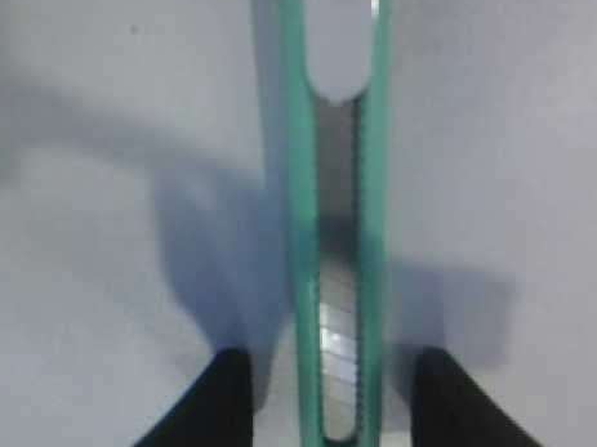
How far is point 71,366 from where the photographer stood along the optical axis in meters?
0.117

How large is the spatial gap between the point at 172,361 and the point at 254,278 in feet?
0.075

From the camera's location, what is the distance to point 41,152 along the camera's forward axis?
0.101 metres

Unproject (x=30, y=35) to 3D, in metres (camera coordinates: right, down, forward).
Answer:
(-0.039, -0.027, 0.094)

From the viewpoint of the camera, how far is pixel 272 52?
0.095 metres

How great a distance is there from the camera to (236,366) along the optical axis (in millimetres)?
110

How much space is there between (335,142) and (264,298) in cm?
3.3

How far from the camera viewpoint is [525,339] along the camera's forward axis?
0.116 m

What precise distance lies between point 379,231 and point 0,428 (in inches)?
3.22

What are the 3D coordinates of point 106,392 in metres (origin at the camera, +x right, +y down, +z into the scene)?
(-0.036, 0.031, 0.120)

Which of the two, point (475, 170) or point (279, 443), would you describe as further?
point (279, 443)

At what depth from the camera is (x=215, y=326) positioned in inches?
4.50

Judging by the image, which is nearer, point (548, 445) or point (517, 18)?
point (517, 18)

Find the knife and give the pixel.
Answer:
(342,266)

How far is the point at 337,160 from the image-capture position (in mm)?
95

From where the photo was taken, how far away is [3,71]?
0.096 meters

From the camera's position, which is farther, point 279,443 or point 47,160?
point 279,443

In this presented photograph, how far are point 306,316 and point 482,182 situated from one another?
0.121 feet
